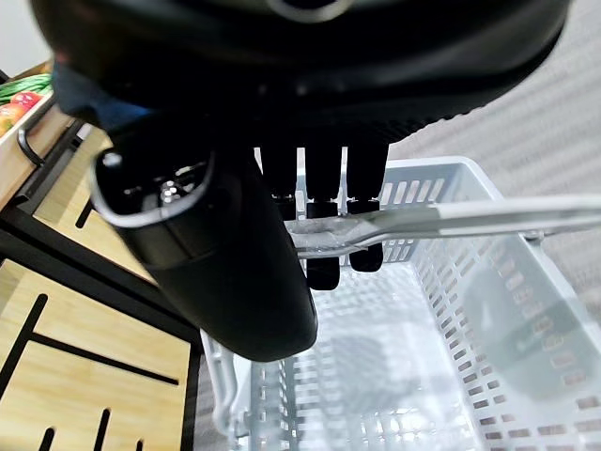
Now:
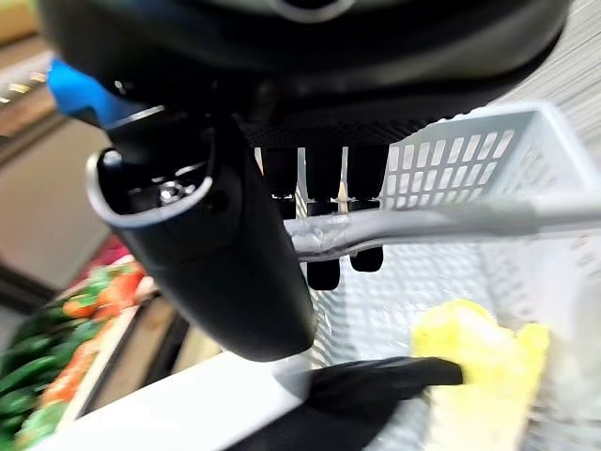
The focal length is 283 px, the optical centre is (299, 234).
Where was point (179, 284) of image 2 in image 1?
on the gripper
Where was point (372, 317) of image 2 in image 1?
hidden
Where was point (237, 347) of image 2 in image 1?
on the gripper
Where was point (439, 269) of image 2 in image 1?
hidden
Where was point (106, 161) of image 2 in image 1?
on the gripper
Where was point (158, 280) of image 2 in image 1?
on the gripper
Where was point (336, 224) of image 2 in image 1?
moved
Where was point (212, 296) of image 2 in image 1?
on the gripper
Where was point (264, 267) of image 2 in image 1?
on the gripper
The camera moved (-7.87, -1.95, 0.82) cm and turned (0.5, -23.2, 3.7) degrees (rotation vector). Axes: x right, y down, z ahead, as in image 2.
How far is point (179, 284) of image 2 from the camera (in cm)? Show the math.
In image 1: it moves with the camera, so can't triangulate
Depth ≈ 6.1 cm
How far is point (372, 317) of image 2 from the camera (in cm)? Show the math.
In image 1: hidden, so can't triangulate
Depth ≈ 33.5 cm
